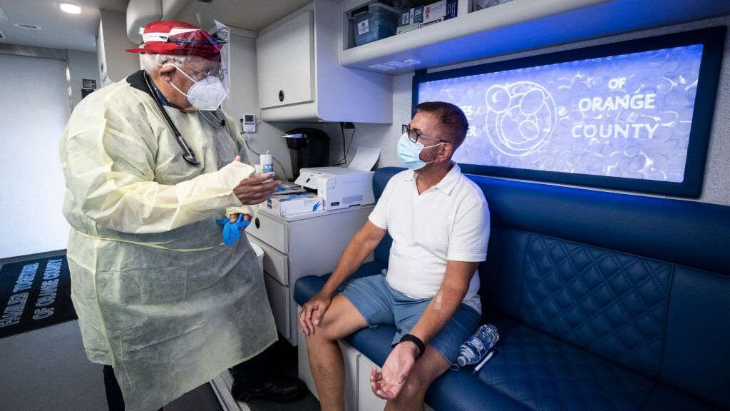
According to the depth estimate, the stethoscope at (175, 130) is 1.22 m from the camera.
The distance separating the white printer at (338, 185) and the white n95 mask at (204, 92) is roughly 0.76 m.
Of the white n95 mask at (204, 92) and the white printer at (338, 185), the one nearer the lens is the white n95 mask.
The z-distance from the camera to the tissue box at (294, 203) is 1.78 m.
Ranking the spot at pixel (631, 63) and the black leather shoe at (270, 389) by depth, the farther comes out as the black leather shoe at (270, 389).
